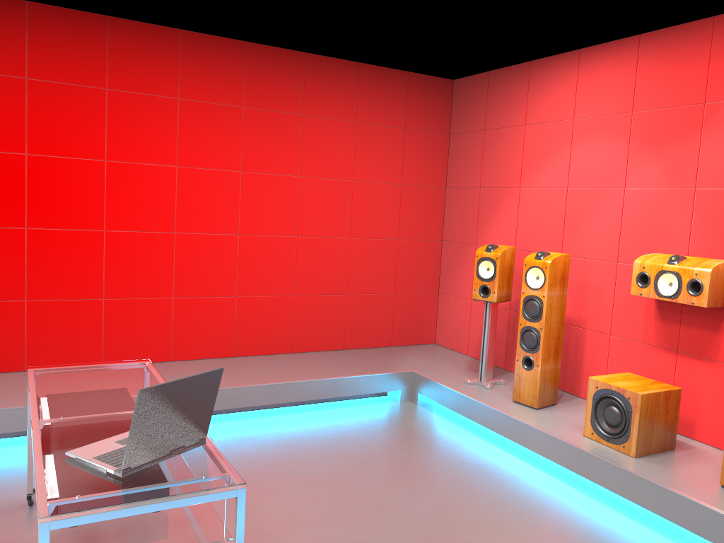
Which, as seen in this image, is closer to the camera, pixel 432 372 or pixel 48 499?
pixel 48 499

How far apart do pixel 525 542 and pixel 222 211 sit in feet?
10.6

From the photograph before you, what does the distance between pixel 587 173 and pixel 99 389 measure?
11.4ft

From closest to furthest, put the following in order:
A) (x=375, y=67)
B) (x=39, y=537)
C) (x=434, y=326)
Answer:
(x=39, y=537) < (x=375, y=67) < (x=434, y=326)

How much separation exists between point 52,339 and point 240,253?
148 centimetres

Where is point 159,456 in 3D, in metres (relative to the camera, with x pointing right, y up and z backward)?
(-0.63, -0.57, -1.95)

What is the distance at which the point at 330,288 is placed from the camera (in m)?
5.46

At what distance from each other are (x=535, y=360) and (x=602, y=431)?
696 millimetres

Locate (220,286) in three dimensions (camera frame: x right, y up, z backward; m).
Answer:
(-1.12, -0.12, -4.99)

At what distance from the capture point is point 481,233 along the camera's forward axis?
5.48 metres

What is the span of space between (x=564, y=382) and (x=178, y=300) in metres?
2.99

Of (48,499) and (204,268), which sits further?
(204,268)

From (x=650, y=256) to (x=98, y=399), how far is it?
318cm

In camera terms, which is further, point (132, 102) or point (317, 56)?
point (317, 56)

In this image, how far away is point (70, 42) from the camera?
14.0 feet

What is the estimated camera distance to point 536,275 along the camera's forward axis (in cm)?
418

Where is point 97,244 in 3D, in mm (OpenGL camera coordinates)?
(-1904, 196, -4509)

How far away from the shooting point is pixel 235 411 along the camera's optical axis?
14.9 ft

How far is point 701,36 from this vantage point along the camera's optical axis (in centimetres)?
373

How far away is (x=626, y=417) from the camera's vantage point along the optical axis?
3471mm

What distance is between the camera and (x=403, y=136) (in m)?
5.64

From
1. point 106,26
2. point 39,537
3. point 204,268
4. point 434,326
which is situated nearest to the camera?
point 39,537

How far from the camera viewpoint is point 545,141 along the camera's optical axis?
15.8 feet
